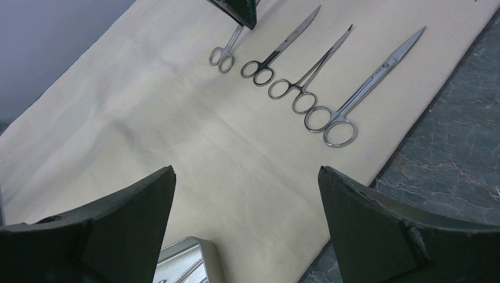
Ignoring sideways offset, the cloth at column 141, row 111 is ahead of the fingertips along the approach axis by 19.2 cm.
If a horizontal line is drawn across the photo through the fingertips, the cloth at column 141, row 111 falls above it.
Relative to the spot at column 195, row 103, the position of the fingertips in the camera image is lower.
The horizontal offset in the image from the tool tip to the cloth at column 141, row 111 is 15.8 cm to the left.
